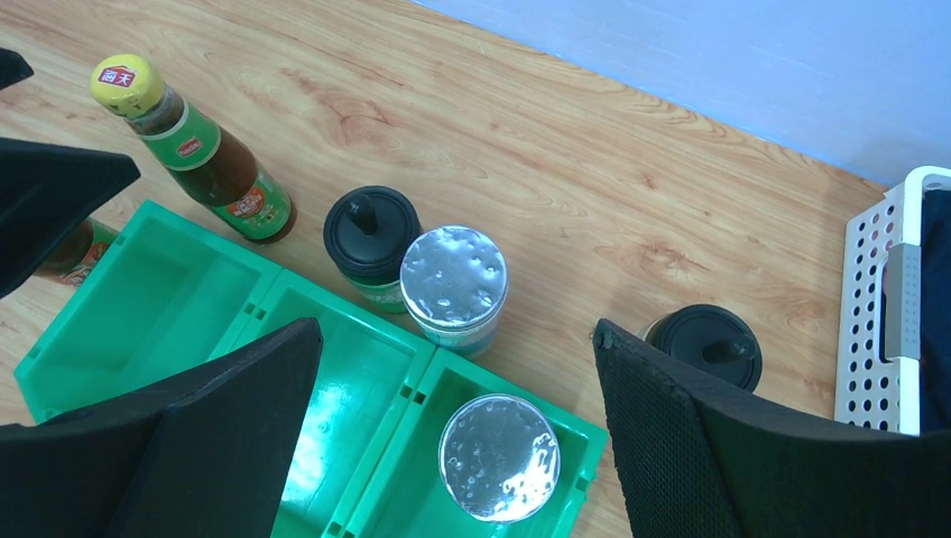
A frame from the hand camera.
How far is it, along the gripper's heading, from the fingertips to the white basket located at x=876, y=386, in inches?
2.7in
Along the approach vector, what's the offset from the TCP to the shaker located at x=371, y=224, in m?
0.126m
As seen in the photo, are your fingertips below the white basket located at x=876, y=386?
No
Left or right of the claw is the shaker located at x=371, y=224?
Left
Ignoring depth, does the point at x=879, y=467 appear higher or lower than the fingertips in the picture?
Lower
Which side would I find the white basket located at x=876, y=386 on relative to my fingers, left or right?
Right
